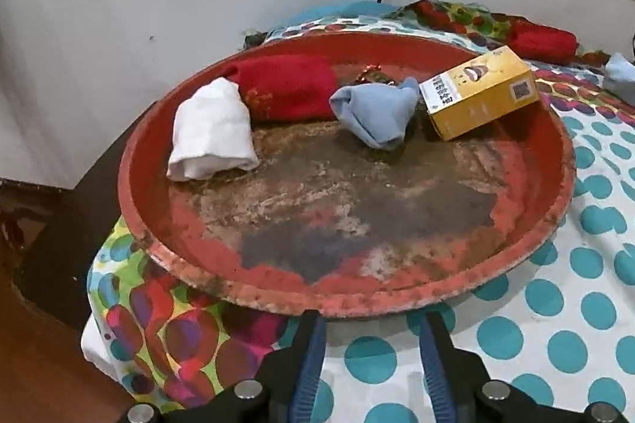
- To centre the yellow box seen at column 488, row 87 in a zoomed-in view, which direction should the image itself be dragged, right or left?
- left
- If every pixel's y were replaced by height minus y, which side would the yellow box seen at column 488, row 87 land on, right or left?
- right
